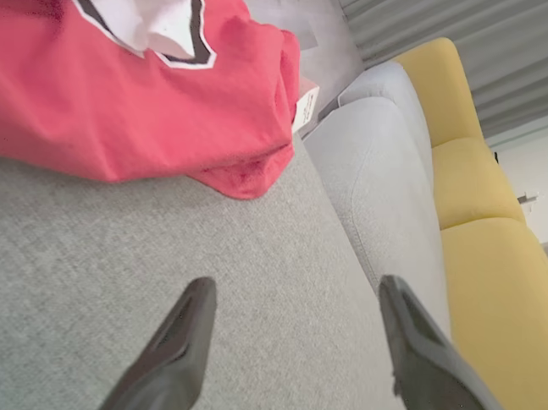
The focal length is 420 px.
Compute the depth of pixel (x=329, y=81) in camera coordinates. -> 223.4 cm
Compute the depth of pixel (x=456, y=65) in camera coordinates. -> 263.4 cm
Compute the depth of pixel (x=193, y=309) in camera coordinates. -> 9.1 cm
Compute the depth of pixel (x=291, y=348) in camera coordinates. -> 23.0 cm
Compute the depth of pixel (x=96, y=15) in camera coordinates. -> 14.9 cm
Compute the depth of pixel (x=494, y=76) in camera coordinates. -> 331.6 cm
